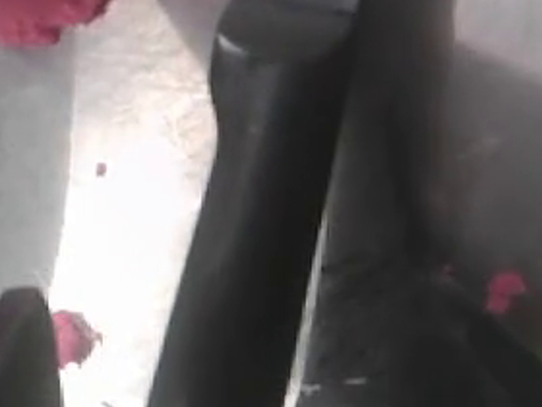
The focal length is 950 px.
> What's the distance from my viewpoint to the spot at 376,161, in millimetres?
That's 142 mm.
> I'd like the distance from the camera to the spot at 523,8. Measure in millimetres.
About 132 mm.
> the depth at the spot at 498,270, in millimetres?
Around 134 mm.
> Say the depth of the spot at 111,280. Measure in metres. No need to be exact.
0.17 m.
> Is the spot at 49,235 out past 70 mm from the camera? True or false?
true
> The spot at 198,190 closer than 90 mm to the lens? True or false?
false
